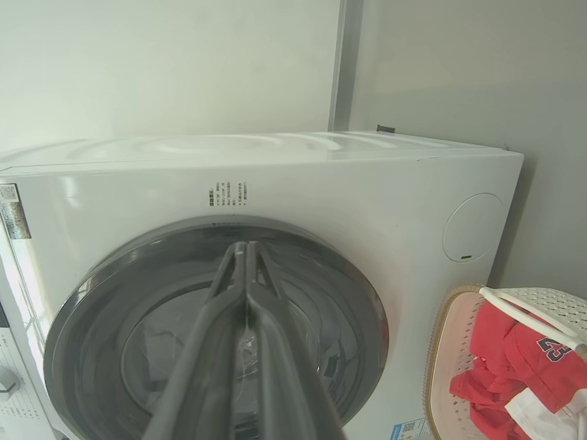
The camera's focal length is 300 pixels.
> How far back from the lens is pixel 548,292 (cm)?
40.9 centimeters
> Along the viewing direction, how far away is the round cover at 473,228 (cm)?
48.7 centimeters
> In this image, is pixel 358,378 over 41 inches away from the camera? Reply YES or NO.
NO
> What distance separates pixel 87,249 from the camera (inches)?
13.6 inches
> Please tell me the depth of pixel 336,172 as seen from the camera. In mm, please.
403 millimeters
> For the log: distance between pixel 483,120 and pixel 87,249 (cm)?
65.3 centimeters
